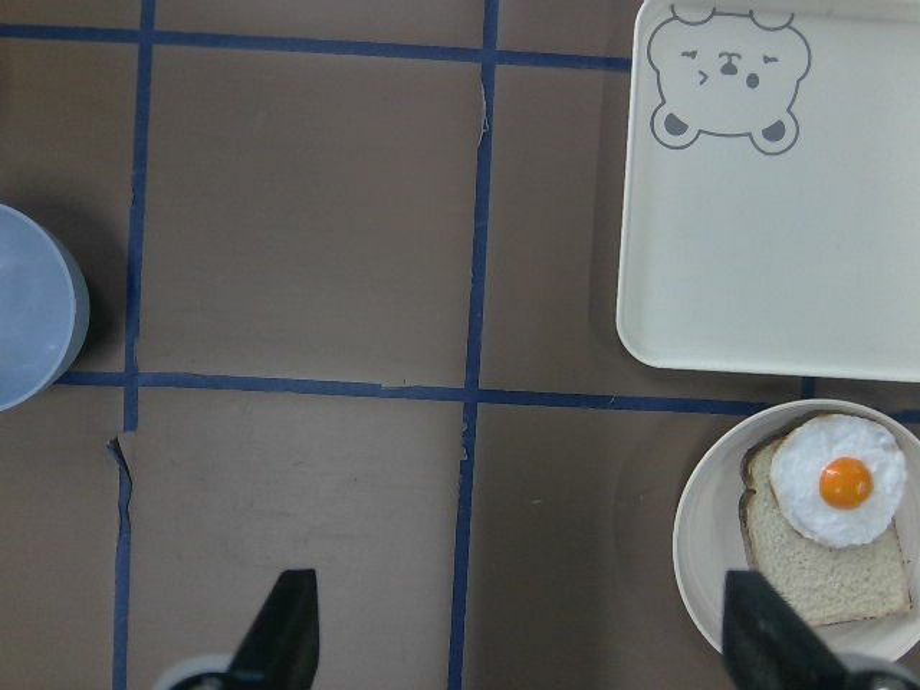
> Approach-axis distance from fingertips to the plate at column 707, row 528, please. Give it in cm. Just the number.
30.3
> Figure out whether the plate at column 707, row 528 lies left or right of the hand.
right
